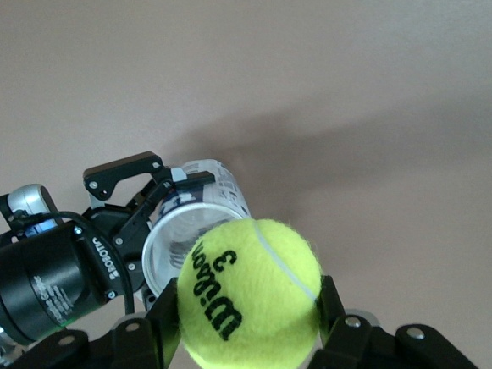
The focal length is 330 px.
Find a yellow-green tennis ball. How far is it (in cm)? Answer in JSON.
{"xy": [249, 287], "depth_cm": 12.2}
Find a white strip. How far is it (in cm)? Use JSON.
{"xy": [264, 243], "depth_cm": 13.5}
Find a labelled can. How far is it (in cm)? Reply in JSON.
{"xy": [190, 212], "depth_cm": 22.9}
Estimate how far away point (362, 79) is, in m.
0.368
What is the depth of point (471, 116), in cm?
35.6
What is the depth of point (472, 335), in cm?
42.7
